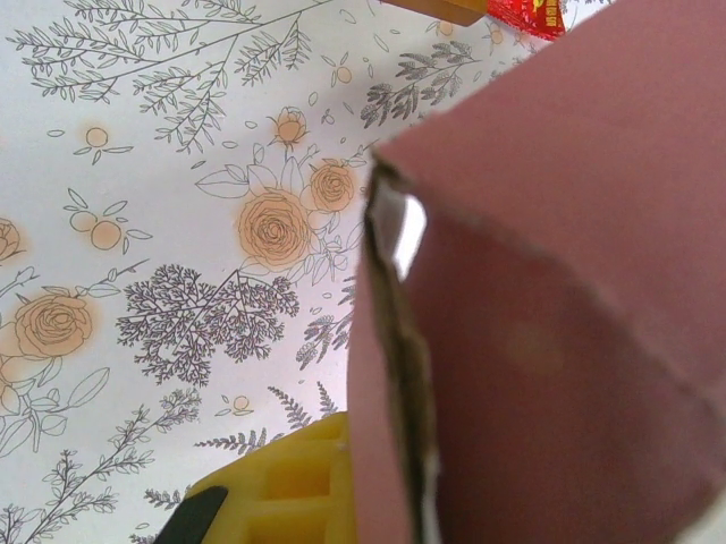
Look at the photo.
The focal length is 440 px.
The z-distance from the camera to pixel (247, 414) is 22.7 centimeters.
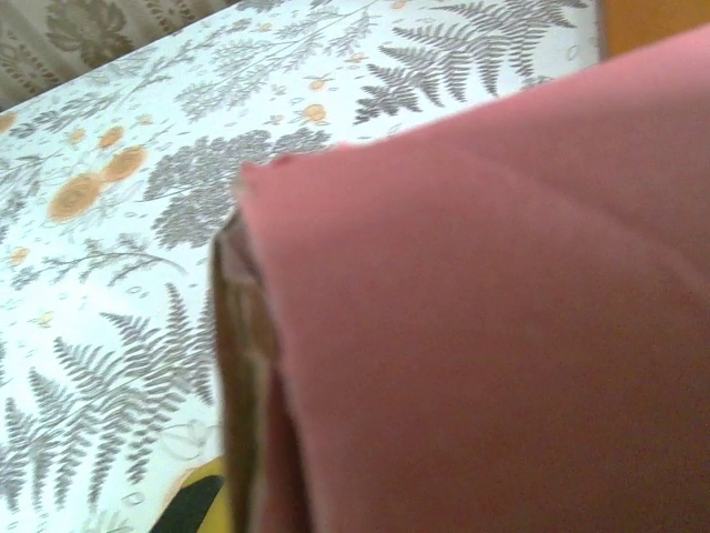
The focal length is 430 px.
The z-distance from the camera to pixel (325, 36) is 31.4 centimeters.
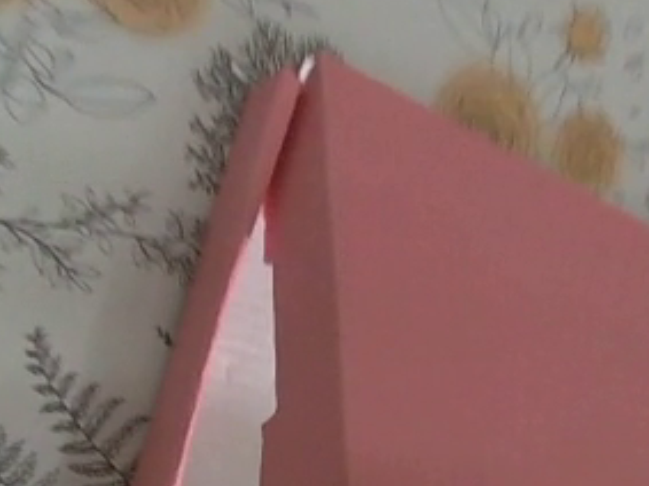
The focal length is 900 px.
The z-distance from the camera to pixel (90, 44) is 21.4 centimeters.
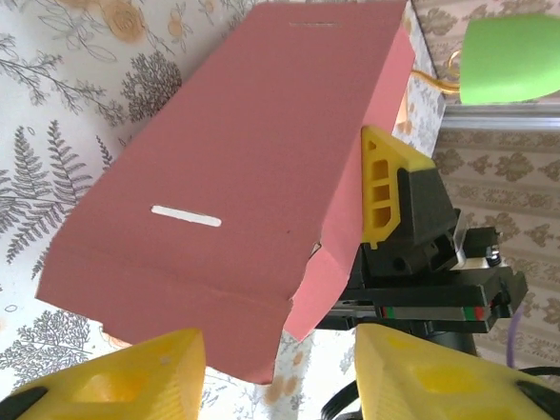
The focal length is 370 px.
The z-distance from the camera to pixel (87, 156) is 25.2 centimeters.
